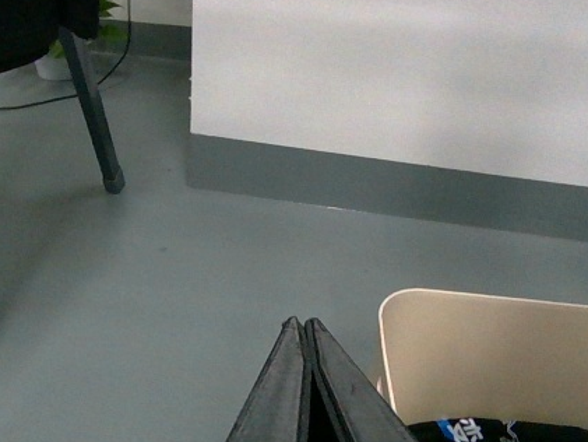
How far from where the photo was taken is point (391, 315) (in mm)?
547

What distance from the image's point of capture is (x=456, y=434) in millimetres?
638

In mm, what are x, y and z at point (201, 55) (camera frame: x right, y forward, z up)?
(-162, 972, 290)

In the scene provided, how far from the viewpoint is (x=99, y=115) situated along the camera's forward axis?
0.934 m

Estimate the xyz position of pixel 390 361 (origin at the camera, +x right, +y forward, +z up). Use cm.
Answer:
(9.9, 58.5, -14.6)

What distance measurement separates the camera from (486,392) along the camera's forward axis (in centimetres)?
62.5

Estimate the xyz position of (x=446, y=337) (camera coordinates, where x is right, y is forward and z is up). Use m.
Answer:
(0.153, 0.578, -0.118)

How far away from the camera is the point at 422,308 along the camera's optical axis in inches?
21.80

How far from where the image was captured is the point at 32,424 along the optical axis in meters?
0.634

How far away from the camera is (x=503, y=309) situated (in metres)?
0.561

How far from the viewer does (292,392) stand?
77 mm

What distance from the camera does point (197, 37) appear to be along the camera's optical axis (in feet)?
3.140
